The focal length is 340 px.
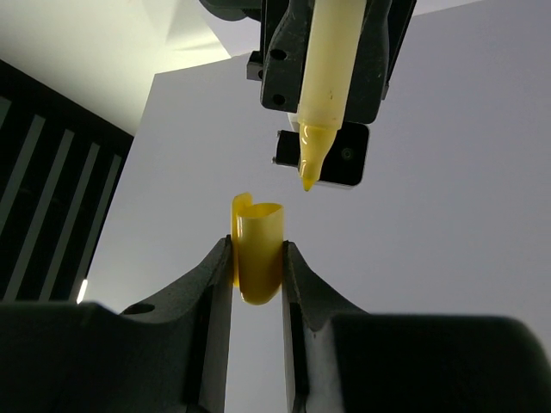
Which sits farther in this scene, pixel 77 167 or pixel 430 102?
pixel 77 167

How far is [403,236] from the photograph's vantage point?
0.625m

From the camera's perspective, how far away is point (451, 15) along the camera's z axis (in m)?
0.711

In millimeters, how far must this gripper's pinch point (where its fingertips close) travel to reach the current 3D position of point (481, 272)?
540

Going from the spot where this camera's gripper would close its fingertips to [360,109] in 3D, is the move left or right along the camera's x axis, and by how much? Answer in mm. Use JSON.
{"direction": "right", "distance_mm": 50}

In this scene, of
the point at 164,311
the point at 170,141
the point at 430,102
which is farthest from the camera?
the point at 170,141

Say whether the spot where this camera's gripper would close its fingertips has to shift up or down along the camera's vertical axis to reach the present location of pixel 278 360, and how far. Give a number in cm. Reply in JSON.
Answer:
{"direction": "down", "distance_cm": 25.6}

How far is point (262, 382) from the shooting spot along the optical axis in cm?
61.0

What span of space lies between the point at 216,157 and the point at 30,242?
130.4 centimetres

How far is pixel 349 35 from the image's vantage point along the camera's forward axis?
93 mm

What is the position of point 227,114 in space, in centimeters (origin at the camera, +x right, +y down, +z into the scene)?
(-12.5, -25.2, 90.3)

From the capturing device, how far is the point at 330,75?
3.79 inches

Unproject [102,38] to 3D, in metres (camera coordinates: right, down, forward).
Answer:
(-0.570, -0.568, 1.109)

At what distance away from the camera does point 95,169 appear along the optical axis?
1768 millimetres

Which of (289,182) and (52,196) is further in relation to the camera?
(52,196)

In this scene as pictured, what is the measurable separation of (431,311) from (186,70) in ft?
3.111

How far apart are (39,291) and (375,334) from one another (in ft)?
6.569

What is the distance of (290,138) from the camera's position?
228 millimetres

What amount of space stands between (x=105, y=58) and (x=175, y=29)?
385 millimetres

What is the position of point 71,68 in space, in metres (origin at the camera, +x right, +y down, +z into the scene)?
(-0.806, -0.557, 1.321)

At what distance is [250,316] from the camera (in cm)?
65.9

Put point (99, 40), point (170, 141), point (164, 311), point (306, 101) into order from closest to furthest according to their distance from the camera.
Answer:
1. point (164, 311)
2. point (306, 101)
3. point (170, 141)
4. point (99, 40)

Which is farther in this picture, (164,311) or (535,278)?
(535,278)

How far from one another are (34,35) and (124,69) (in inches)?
13.12

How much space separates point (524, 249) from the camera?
0.534 metres

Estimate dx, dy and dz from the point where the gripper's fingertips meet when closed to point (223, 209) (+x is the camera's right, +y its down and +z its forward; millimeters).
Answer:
(-116, -16, 662)
